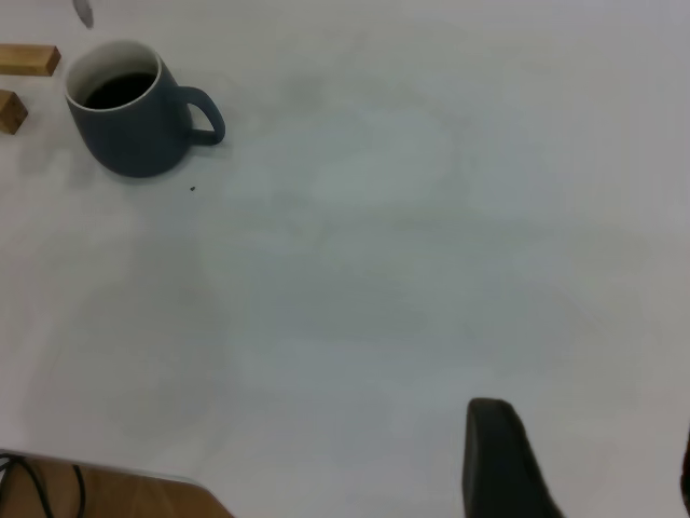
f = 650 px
From this vantage point, how far off is the surface at 403,311?

0.528m

is the camera less than 0.3m away from the surface at 553,264
True or false?

false

What's the distance to the surface at 231,410 from the camera position?

0.494m

Please compare the surface at 300,101 and the surface at 52,312 and say which is nearer to the camera.

the surface at 52,312

What's the depth of the surface at 575,369 in this frame?

0.498m

what is distance of the surface at 436,37 to the camera

0.679m

Kindly provide the distance between the surface at 231,410 and the surface at 553,264.

0.284m

